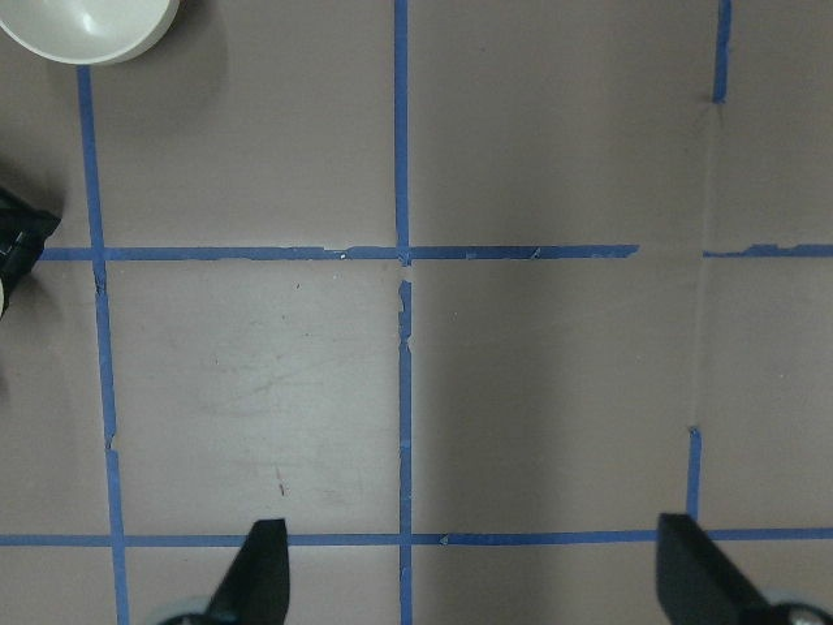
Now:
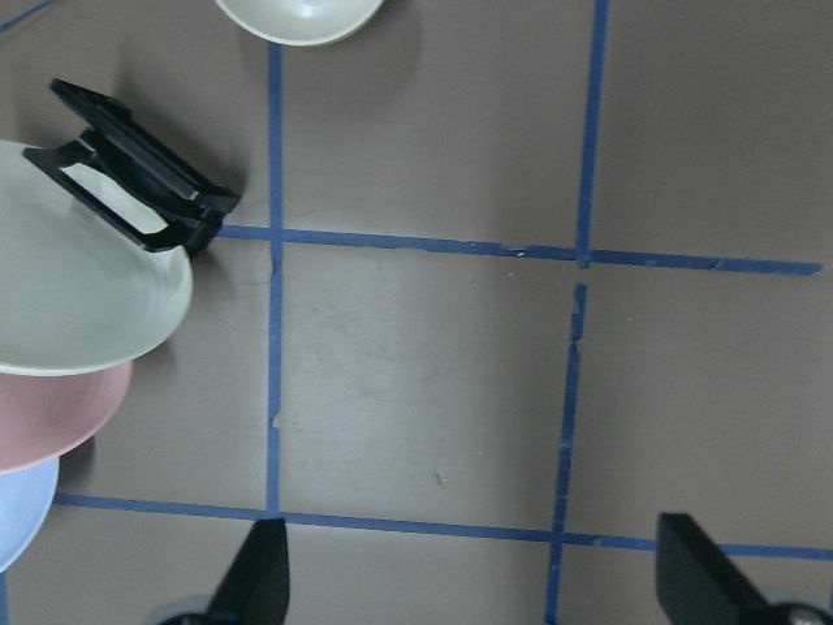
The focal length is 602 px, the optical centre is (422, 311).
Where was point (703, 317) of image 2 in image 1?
[527, 306]
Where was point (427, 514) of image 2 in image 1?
hidden
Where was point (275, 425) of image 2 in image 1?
[113, 447]
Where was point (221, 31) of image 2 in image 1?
[28, 58]
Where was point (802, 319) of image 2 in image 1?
[623, 302]
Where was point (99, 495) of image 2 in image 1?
out of view
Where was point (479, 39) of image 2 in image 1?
[281, 51]
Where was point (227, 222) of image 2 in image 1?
[48, 244]
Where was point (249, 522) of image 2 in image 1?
[95, 549]
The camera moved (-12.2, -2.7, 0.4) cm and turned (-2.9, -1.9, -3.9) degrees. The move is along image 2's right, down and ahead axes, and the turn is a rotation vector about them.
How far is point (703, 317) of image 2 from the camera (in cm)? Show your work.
Same point in image 1: (527, 306)
Lens distortion: small
Corrected for the turn = (527, 306) rotated by (2.9, 1.9, 3.9) degrees = (549, 283)
Parallax in x = 549 - 703 = -154 px
Pixels from centre = 549 - 422 = 127 px
Depth = (focal length · move right - pixels from centre · move ahead) / parallax = (602 · (-12.2) - 127 · 0.4) / (-154) = (-7344.4 - 50.8) / (-154) = -7395.2 / (-154) = 48.0 cm
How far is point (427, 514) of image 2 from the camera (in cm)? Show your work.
Same point in image 1: hidden, so can't triangulate
Depth ≈ 51.4 cm
